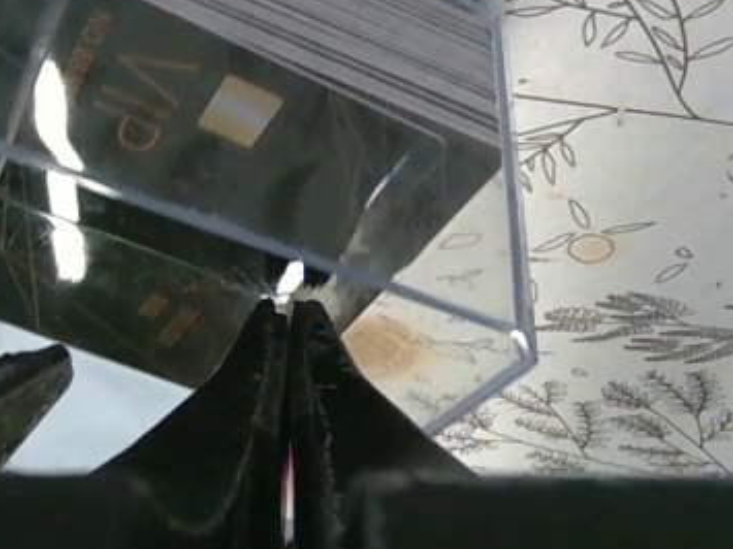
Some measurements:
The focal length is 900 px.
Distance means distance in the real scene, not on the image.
line length the spot at pixel [676, 139] to the spot at pixel [197, 279]	8.9 cm
the spot at pixel [197, 279] camera range	15.3 cm
camera depth of the spot at pixel [67, 89]	11.2 cm
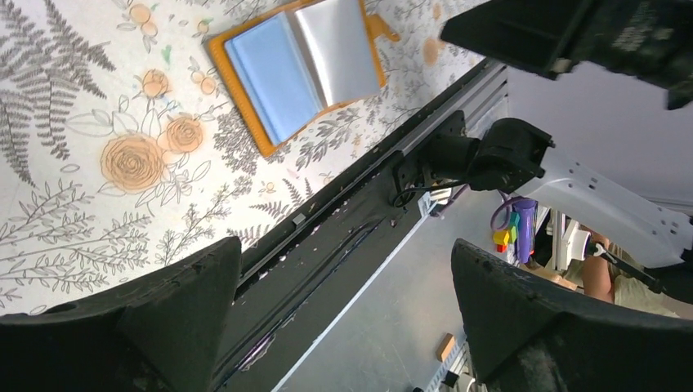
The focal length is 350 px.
line length the spot at pixel [376, 349] to the spot at pixel [55, 354]	49.9 cm
the spot at pixel [376, 349] camera range	50.8 cm
camera depth of the spot at pixel [147, 292]	8.5 cm
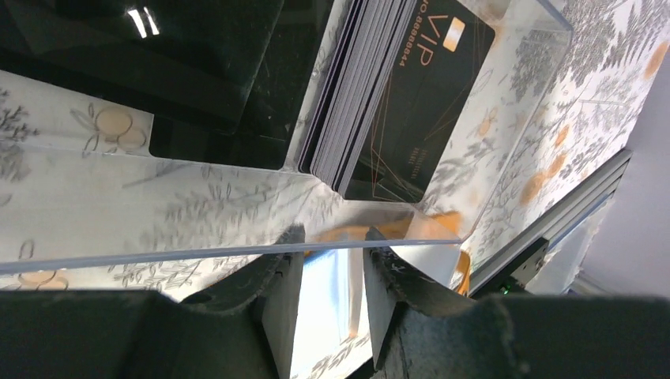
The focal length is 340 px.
line length the spot at pixel [566, 138] to the spot at pixel [244, 61]	33.5 cm
the spot at pixel [507, 24] camera range	20.2 cm
camera depth of the spot at pixel [566, 138]	33.3 cm
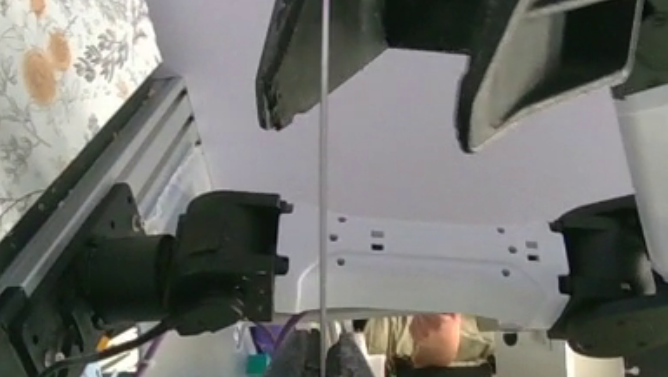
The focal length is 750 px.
line length the spot at pixel [279, 169] to the spot at pixel [578, 304]	43.8 cm
the spot at pixel [653, 224] camera range	42.7 cm
camera depth of the spot at pixel [279, 169]	84.7 cm
